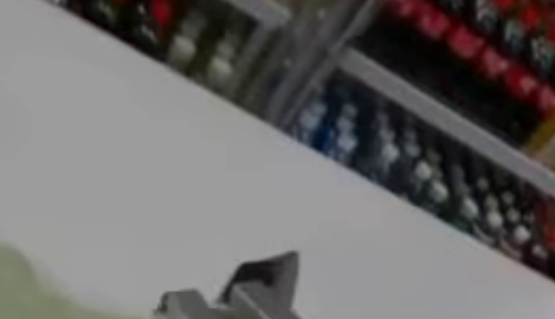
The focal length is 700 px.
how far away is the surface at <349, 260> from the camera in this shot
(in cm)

57.6 cm.

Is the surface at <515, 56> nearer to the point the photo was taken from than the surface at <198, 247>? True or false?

False.

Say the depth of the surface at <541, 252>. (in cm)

141.0 cm.

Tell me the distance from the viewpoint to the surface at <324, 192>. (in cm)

62.9 cm.

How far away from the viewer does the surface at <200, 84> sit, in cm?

122.5 cm.

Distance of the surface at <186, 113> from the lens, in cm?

59.6 cm.

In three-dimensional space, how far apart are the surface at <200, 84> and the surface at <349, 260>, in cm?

70.7 cm.

